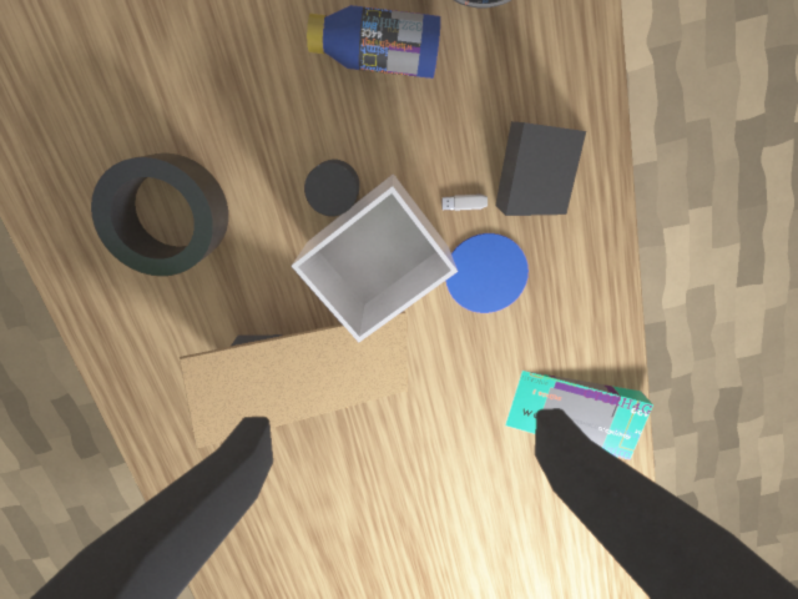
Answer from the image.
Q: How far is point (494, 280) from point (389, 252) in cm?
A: 11.4 centimetres
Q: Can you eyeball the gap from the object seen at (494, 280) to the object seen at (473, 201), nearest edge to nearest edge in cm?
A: 2.7 centimetres
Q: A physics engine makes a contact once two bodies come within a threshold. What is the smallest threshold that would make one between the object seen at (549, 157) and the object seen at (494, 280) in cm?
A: 2.8 centimetres
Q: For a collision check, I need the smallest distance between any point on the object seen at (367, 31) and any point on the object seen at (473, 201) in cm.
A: 11.0 centimetres
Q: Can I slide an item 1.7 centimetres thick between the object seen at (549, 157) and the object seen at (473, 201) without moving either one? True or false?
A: false
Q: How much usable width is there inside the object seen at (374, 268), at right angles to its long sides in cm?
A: 8.5 centimetres
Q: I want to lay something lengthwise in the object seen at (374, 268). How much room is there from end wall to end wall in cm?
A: 10.4 centimetres
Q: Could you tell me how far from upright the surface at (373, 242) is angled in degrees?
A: 90°
